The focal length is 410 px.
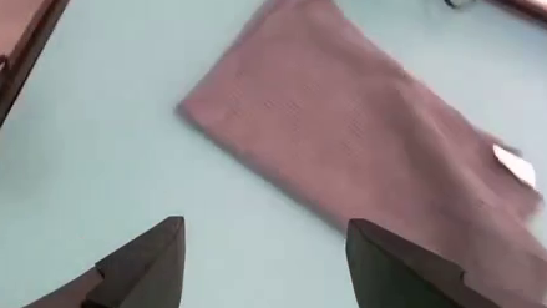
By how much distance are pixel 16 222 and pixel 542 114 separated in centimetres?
62.8

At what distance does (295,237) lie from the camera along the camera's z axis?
0.352 metres

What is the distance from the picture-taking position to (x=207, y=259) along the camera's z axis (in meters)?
0.311

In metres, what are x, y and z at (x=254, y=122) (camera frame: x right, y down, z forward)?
(-0.019, -0.029, 0.387)

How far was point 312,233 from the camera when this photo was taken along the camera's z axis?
360mm

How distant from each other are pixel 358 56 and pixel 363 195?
17.3cm

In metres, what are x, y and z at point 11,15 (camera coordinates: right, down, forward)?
(-0.238, -0.126, 0.344)

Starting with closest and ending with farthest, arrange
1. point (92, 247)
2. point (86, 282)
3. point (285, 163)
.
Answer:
point (86, 282), point (92, 247), point (285, 163)

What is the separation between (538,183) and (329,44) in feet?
0.981

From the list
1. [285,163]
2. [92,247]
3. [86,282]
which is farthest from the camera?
[285,163]

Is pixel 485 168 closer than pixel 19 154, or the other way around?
pixel 19 154

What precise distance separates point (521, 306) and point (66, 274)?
27.7cm

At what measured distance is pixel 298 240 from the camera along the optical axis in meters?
0.352

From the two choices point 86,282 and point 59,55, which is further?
point 59,55

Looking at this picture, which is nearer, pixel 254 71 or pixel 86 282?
pixel 86 282

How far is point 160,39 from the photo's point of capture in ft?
1.273

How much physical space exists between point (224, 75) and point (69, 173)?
0.173 m

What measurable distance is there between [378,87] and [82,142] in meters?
0.323

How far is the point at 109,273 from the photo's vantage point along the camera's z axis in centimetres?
6.8

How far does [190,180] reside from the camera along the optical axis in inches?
13.22

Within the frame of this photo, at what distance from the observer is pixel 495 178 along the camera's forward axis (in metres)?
0.482

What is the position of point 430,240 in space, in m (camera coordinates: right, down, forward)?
(0.150, 0.084, 0.407)

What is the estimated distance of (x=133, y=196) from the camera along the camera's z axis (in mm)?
309
